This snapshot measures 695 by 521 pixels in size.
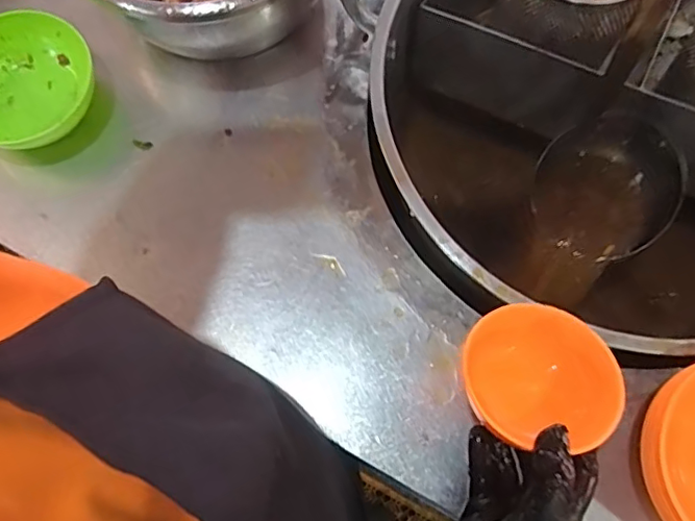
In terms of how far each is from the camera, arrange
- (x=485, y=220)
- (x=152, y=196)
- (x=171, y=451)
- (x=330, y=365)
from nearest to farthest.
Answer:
1. (x=171, y=451)
2. (x=330, y=365)
3. (x=152, y=196)
4. (x=485, y=220)

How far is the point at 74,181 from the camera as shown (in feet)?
1.772

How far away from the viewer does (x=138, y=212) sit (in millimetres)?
529

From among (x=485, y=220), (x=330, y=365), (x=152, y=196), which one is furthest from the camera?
(x=485, y=220)

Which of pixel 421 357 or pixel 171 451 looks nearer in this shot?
pixel 171 451

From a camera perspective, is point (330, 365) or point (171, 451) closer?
point (171, 451)

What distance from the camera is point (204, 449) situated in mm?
236

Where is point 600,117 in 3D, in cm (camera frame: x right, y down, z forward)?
(22.9, -12.8, 54.8)

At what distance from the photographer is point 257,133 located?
0.557 m

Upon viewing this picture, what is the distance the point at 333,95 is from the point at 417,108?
0.638 feet

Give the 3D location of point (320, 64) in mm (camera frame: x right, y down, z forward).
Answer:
(-28, -190, 586)

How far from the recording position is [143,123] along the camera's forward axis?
558mm

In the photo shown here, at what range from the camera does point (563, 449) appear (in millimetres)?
347

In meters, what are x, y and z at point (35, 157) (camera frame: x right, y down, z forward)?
(-0.294, -0.095, 0.547)

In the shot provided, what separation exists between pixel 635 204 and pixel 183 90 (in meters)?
0.433

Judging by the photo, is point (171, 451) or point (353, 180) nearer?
point (171, 451)

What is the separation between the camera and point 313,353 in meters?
0.488

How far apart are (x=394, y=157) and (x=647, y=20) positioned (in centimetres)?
21.1

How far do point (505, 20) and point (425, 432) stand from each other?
41.0cm

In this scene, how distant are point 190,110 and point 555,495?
451 millimetres

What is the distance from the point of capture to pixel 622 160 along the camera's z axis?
54.5 cm

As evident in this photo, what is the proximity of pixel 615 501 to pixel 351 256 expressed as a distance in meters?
0.289

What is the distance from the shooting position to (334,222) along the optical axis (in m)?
0.530
